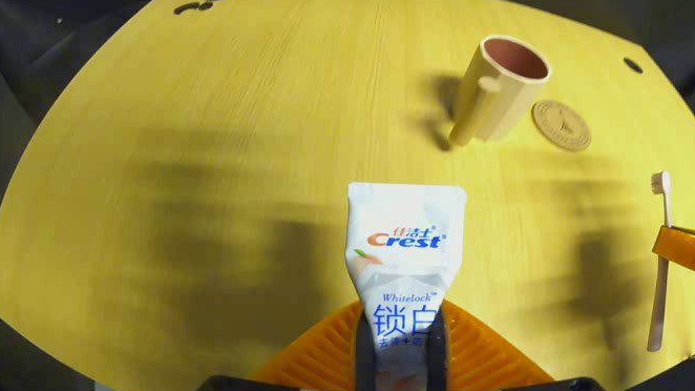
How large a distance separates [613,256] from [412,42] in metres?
0.409

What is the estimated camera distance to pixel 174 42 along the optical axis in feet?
1.286

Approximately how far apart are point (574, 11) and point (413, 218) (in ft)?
2.354

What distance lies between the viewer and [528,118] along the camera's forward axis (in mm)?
366

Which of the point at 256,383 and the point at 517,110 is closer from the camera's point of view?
the point at 256,383

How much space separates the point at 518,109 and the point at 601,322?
265 mm

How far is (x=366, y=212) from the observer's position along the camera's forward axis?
0.423 ft

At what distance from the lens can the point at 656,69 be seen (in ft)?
1.594

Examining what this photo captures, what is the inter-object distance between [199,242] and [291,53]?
0.281 metres

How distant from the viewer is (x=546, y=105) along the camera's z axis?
14.70 inches

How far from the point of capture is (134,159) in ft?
0.998

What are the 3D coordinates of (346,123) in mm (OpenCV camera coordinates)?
(-2, -84, 340)

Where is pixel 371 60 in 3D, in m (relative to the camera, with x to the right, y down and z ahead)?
(0.025, -0.192, 0.392)

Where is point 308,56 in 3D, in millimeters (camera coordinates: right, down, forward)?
(-55, -196, 389)

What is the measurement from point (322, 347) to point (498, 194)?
263mm

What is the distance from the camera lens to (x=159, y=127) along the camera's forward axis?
32.4 cm

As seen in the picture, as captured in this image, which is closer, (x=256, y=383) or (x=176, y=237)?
(x=256, y=383)

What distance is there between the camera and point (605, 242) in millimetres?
285

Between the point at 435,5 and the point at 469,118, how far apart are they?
0.361 m

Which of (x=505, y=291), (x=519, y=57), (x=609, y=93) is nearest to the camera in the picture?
(x=505, y=291)

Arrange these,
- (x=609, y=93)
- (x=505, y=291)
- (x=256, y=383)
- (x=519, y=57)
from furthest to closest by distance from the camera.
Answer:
(x=609, y=93) → (x=519, y=57) → (x=505, y=291) → (x=256, y=383)

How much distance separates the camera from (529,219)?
0.976ft

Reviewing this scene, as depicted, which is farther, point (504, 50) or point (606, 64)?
point (606, 64)
